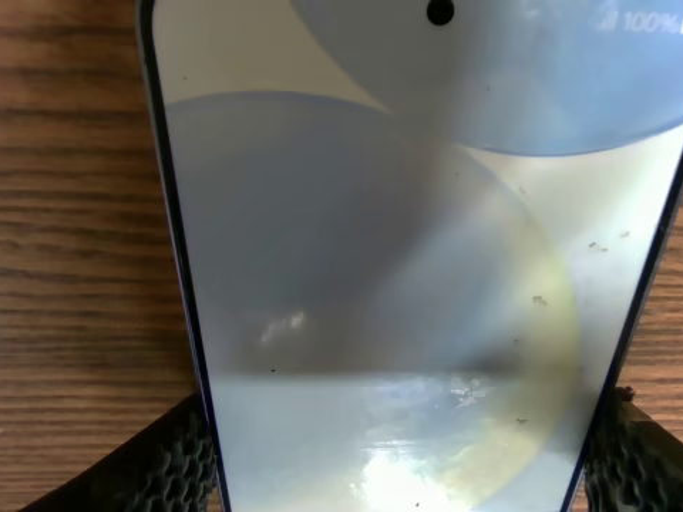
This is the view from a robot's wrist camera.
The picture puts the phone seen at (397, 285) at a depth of 7.5 cm.
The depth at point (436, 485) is 9.4 cm.
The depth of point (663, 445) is 7.0 cm.
